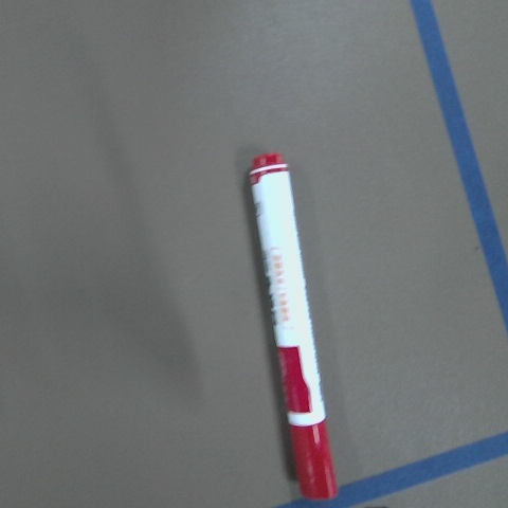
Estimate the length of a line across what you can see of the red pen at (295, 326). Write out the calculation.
Actual size ≈ 1.4 cm
Edges: (275, 329), (311, 324)
Size in the image = √((311 - 275)² + (329 - 324)²) = 36 px
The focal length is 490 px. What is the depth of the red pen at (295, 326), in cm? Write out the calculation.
Distance from the camera = focal length · actual size / size in the image = 490 · 1.4 / 36 = 19.1 cm
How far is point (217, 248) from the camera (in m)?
0.198
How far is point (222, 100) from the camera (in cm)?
19.9
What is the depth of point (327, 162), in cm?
19.8
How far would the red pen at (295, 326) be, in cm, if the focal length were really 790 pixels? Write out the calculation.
Distance from the camera = focal length · actual size / size in the image = 790 · 1.4 / 36 = 30.7 cm
